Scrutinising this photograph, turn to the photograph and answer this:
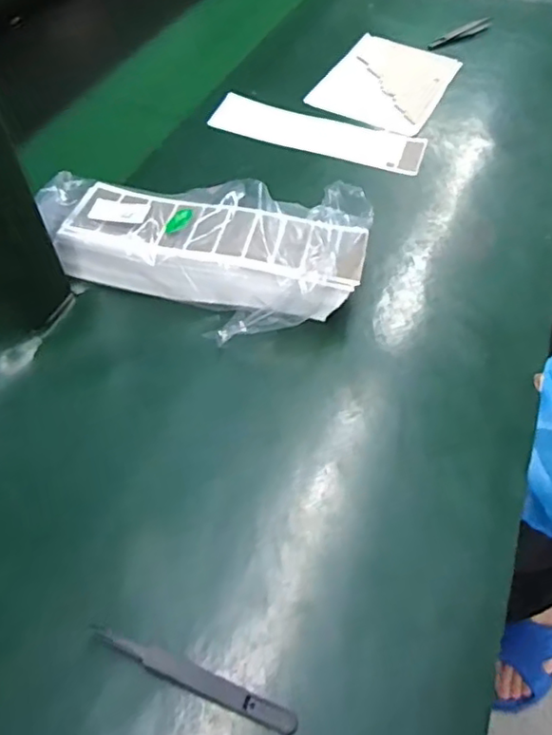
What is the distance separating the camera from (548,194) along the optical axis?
539 millimetres

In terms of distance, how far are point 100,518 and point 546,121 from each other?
56.5 cm

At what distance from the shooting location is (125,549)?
38.9 cm

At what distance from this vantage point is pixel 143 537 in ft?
1.295

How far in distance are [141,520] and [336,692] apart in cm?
14.6

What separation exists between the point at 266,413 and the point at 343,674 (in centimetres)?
16.6

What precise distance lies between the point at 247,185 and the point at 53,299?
0.161m

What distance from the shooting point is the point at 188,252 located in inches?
17.84

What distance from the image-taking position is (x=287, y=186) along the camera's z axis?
571 millimetres

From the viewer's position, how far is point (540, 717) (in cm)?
98.5

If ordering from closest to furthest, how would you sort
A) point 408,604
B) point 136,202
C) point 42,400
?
point 408,604 < point 42,400 < point 136,202

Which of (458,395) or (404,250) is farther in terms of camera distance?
(404,250)

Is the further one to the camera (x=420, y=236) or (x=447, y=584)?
(x=420, y=236)

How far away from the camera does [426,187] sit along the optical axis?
0.557 metres

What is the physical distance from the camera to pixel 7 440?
15.97 inches

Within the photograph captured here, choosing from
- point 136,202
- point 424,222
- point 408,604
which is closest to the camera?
point 408,604

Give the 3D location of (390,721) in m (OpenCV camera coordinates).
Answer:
(0.060, 0.175, 0.339)

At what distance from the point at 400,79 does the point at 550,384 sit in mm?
377

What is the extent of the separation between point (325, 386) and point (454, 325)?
112mm

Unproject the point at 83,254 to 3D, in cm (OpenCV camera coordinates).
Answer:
(-14.0, -8.6, 46.5)

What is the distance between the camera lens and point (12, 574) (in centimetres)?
38.2

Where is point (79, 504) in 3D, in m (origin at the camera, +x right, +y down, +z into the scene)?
(-0.114, 0.077, 0.398)
